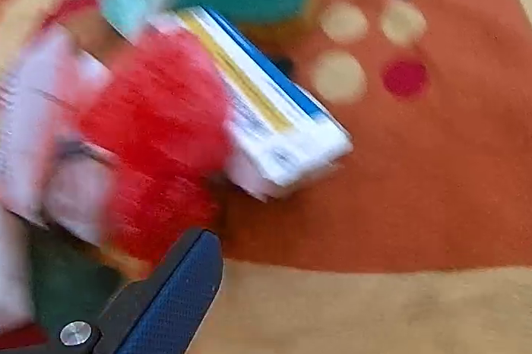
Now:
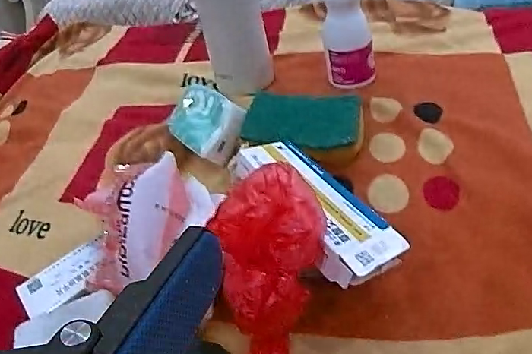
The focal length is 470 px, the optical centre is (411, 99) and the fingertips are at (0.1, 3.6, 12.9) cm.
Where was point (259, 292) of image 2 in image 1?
[145, 200]
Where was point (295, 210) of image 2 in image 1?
[190, 90]
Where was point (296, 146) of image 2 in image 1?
[225, 17]
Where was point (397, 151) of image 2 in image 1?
[355, 28]
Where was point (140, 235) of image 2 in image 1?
[22, 132]
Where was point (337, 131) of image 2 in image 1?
[281, 2]
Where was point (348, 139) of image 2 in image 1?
[294, 11]
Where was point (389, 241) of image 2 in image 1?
[321, 136]
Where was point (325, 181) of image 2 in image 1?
[252, 59]
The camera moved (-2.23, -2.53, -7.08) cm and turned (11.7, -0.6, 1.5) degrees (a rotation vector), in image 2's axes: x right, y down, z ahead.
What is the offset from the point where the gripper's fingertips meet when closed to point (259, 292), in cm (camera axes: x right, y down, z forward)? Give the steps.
Same point in image 1: (145, 200)
Lens distortion: too large to triangulate
Depth by eye ~ 21.5 cm
Right of the camera ~ -7.7 cm
Down from the camera ~ 9.8 cm
Offset = (right, down, depth) - fingertips = (-7.7, 9.8, 21.5) - (0.1, 3.6, 12.9) = (-7.8, 6.2, 8.6) cm
Between the fingers? no
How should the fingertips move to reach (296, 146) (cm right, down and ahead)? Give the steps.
Same point in image 1: (225, 17)
Lens distortion: too large to triangulate
Depth by eye ~ 35.4 cm
Right of the camera ~ -8.9 cm
Down from the camera ~ 3.6 cm
Offset = (right, down, depth) - fingertips = (-8.9, 3.6, 35.4) - (0.1, 3.6, 12.9) = (-9.0, 0.0, 22.5) cm
Between the fingers? no
